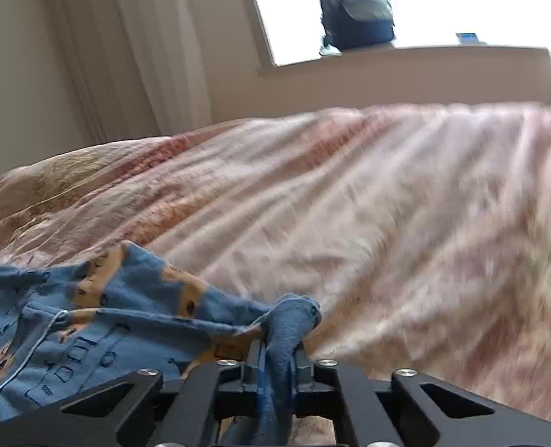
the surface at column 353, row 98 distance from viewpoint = 61.6 inches
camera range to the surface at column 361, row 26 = 58.3 inches
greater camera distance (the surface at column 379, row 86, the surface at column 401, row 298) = the surface at column 379, row 86
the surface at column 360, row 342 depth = 6.3 inches
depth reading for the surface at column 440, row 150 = 11.4 inches
